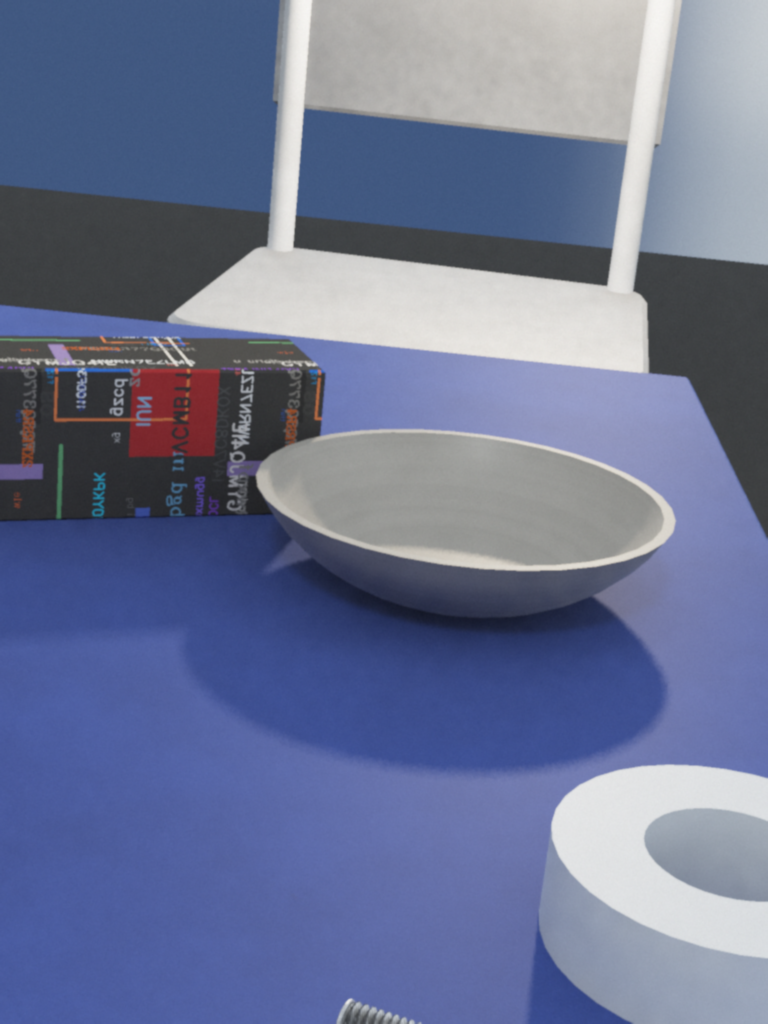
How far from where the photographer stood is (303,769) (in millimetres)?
354

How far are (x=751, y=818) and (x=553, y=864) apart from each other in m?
0.04

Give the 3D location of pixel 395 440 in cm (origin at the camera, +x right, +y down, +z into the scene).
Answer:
(0.4, -2.2, 50.6)

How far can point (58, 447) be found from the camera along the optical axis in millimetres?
473

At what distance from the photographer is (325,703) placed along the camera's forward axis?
0.39m

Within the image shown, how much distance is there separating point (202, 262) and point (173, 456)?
3624mm

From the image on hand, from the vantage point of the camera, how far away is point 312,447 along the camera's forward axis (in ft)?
1.60

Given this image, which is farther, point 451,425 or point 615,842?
point 451,425

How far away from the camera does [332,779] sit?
35.1 centimetres

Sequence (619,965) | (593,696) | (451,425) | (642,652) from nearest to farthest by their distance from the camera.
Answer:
(619,965)
(593,696)
(642,652)
(451,425)

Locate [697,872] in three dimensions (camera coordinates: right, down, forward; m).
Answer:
(0.061, 0.070, 0.320)

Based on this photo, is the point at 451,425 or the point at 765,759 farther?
the point at 451,425

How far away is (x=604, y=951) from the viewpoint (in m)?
0.28

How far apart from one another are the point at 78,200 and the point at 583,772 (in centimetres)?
452.5

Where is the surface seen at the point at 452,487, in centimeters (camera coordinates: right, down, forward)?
(2.1, -0.7, 50.5)

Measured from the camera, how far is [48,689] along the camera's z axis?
1.242 ft

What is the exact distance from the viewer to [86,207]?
15.104 feet

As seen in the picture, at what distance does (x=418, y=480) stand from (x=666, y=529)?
0.09 metres

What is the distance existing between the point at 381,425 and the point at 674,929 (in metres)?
0.35

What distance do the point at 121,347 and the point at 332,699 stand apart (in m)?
0.16

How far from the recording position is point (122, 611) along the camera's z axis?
42.4 centimetres

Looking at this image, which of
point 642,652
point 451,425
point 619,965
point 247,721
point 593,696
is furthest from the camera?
point 451,425

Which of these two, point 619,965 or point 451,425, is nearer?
point 619,965
